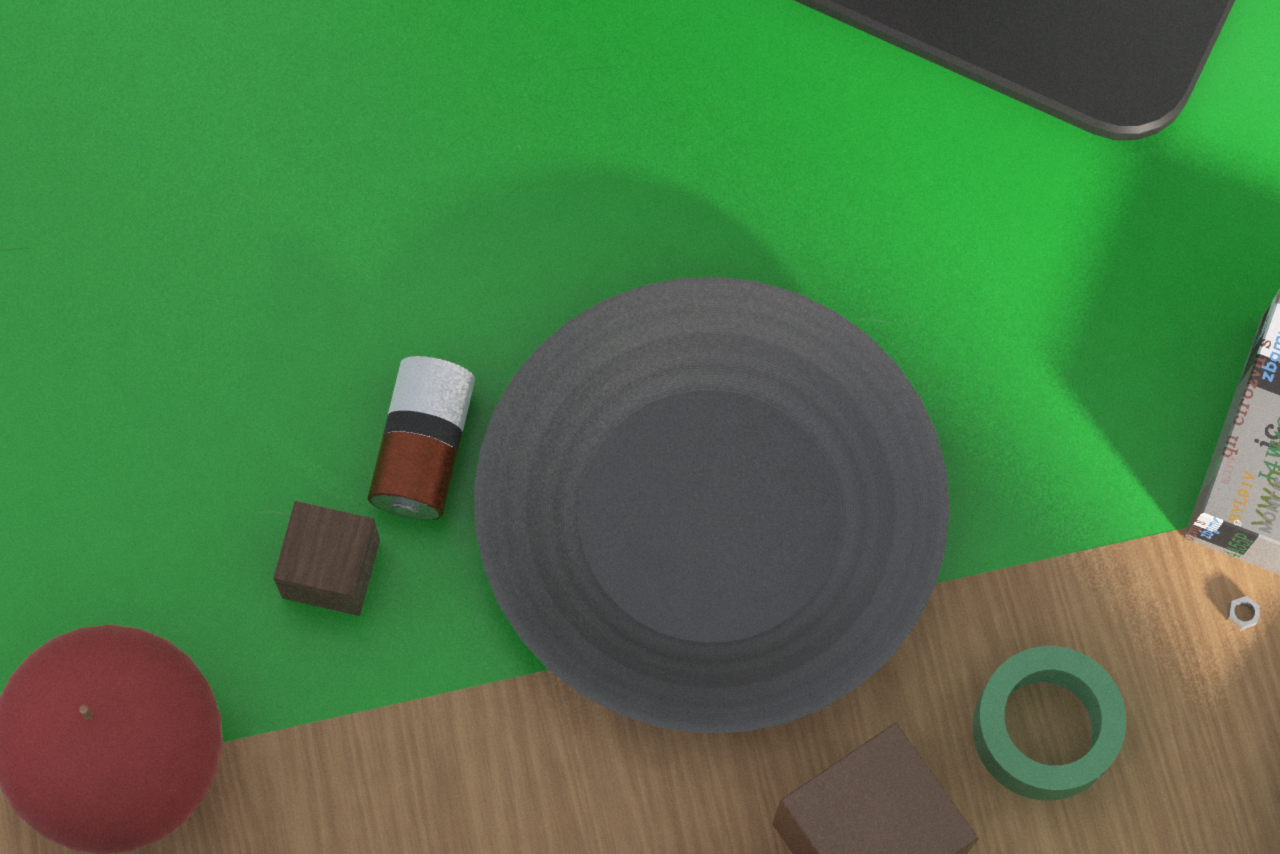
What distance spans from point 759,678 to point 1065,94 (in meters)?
0.24

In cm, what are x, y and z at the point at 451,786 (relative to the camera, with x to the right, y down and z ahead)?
(-6.2, 11.9, 93.1)

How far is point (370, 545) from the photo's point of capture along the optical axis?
0.94 meters

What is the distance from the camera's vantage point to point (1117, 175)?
1002 mm

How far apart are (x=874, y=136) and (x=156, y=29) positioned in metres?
0.26

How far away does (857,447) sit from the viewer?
0.96m

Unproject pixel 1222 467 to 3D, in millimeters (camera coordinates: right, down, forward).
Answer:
(194, 13, 937)

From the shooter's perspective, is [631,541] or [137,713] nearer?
[137,713]

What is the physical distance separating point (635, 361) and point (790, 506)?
0.238 ft

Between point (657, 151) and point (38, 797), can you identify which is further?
point (657, 151)

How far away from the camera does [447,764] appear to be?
0.93m

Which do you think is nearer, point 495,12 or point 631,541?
point 631,541

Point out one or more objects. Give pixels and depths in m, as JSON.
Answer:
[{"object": "nut", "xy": [1249, 605], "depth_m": 0.950}]

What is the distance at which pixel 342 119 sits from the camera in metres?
1.00

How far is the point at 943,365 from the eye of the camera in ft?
3.21

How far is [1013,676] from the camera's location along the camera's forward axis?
925mm

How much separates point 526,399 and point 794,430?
0.09 metres

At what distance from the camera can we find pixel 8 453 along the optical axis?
964mm
